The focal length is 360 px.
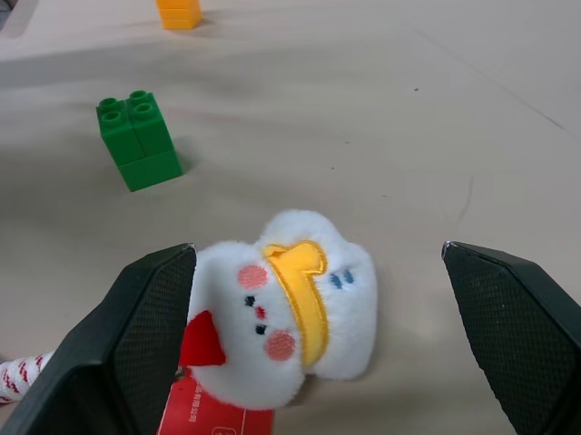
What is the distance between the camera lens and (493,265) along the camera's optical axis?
7.8 cm

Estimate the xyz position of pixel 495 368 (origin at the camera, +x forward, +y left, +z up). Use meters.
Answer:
(0.077, -0.045, -0.033)

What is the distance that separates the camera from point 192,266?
0.326ft

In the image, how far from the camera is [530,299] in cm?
6.7

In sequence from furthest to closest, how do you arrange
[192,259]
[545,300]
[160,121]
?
[160,121]
[192,259]
[545,300]

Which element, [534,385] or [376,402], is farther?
[376,402]

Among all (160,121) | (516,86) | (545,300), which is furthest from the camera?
(516,86)

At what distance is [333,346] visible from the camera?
0.373 ft

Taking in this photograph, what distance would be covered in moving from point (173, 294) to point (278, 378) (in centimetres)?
4.6

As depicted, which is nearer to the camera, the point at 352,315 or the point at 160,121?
the point at 352,315

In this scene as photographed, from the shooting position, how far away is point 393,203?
183 mm

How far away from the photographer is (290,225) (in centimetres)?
13.1

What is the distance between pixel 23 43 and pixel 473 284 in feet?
1.55

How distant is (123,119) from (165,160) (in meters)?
0.03

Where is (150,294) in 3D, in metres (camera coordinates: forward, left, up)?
(0.069, 0.026, -0.015)

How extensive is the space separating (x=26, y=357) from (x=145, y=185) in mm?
100

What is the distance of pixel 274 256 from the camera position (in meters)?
0.12

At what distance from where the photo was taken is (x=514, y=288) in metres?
0.07

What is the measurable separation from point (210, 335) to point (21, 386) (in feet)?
0.27

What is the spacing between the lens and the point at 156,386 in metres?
0.07

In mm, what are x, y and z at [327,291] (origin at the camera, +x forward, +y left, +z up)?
(114, -13, -24)

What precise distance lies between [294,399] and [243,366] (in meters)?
0.03
